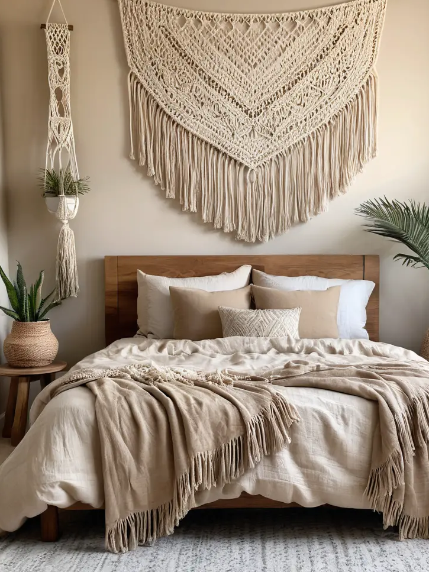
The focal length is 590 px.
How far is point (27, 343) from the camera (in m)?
3.193
